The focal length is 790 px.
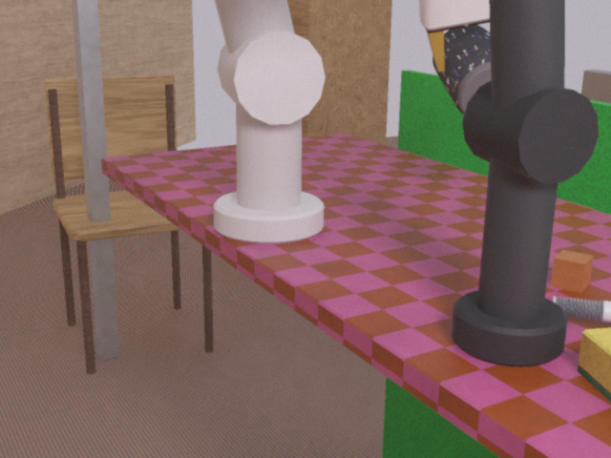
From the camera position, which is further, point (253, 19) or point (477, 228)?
point (477, 228)

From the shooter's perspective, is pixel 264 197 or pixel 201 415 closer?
pixel 264 197

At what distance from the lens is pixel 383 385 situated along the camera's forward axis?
2.379 metres

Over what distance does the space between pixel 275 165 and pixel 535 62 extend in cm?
42.2

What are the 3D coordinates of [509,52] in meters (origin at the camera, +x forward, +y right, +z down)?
(0.614, 0.158, -0.136)

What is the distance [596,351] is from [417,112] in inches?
43.52

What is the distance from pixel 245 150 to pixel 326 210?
0.620 ft

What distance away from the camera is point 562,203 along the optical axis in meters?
1.166

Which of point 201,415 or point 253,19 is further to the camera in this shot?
point 201,415

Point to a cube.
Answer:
[572, 271]

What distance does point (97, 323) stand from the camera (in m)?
2.489

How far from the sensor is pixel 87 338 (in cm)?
238.3

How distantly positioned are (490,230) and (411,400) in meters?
1.254

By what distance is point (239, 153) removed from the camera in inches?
38.85

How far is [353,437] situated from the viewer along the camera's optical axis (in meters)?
2.111

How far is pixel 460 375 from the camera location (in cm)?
65.7

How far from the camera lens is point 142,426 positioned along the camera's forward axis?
2.144 m

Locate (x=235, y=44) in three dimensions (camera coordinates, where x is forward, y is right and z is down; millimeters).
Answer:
(933, -83, -218)
